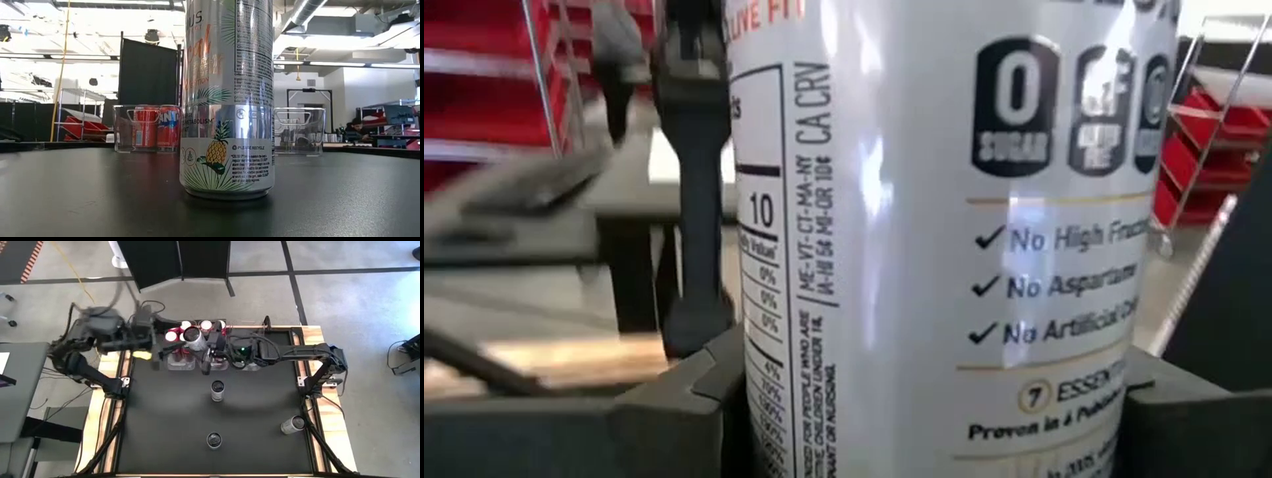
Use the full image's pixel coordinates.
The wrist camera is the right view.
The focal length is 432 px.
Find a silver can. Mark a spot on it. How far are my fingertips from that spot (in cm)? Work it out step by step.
Where the fingertips would meet: pixel (895, 315), depth ~ 10.9 cm
Silver can: pixel (954, 226), depth ~ 4.4 cm
Ahead = object depth - fingertip depth = 4.4 - 10.9 = -6.5 cm
Right of the fingertips ~ 0.0 cm
Down from the fingertips ~ -2.0 cm
Straight-line distance = sqrt(ahead**2 + right**2 + down**2) = sqrt((-6.5)**2 + 0.0**2 + (-2.0)**2) = 6.8 cm
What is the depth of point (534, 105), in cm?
199.8
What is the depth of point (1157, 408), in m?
0.057
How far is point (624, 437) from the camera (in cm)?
4.0
